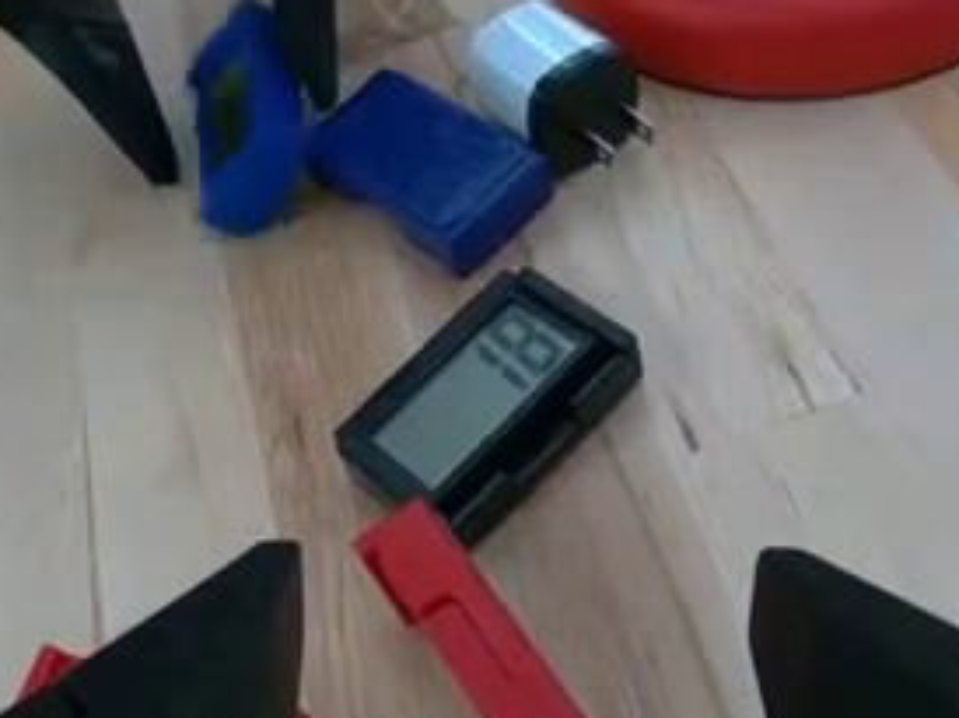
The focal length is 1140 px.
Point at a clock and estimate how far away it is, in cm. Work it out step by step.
Pixel: (491, 404)
Edge pixels: (392, 503), (590, 305)
Size in pixels = sqrt((590 - 392)**2 + (503 - 305)**2) = 280 px
Real size ~ 6.2 cm
Distance from the camera = focal length * real size / size in pixels = 1140 * 6.2 / 280 = 25.2 cm
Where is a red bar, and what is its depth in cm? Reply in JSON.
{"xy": [495, 677], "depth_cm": 19.3}
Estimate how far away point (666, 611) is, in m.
0.227
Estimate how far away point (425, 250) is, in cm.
29.1
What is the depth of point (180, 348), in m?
0.298
